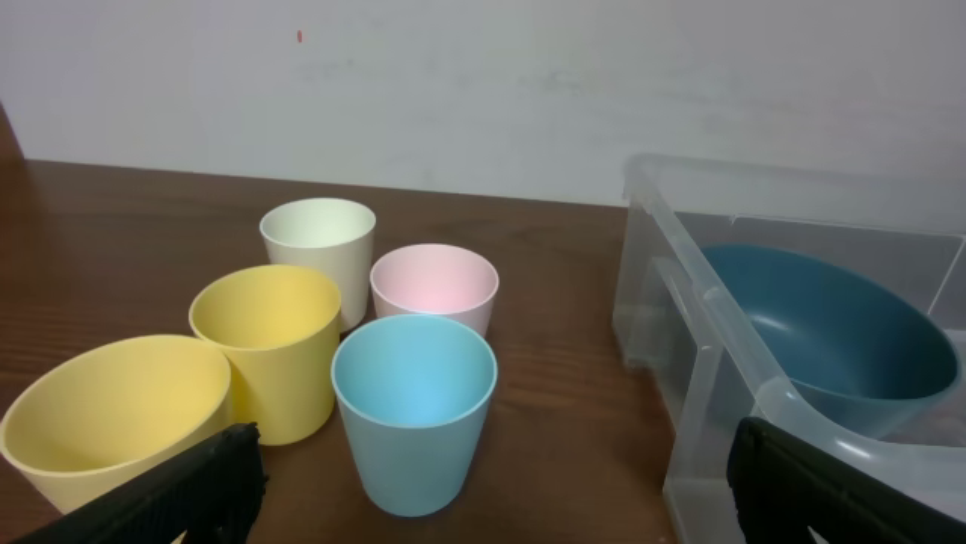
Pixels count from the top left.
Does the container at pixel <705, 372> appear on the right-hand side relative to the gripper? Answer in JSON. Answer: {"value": true}
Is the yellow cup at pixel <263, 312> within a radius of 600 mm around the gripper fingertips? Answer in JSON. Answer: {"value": true}
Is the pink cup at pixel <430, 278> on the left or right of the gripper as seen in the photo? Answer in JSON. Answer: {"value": "left"}
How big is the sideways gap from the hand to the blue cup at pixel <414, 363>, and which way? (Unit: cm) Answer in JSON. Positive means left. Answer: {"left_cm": 4.1}
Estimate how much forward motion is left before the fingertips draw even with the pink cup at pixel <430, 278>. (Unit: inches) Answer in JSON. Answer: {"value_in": 10.2}
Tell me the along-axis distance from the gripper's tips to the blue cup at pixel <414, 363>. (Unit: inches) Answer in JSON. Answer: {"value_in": 6.2}
